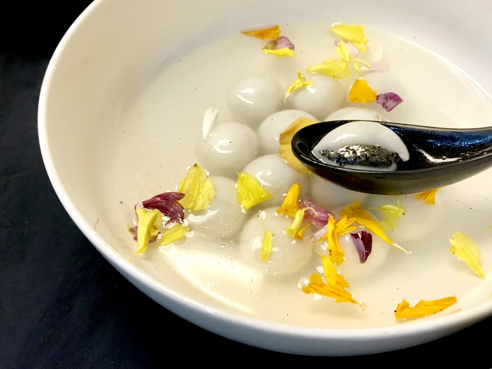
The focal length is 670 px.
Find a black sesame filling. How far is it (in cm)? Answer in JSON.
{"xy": [362, 156], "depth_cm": 23.1}
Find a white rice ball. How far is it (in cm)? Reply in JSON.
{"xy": [281, 245], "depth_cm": 23.2}
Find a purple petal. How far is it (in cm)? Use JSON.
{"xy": [167, 206], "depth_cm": 24.3}
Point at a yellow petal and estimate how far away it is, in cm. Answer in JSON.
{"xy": [423, 307], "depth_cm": 21.8}
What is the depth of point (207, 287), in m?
0.231
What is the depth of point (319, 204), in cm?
24.6
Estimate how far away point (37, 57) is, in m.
0.313
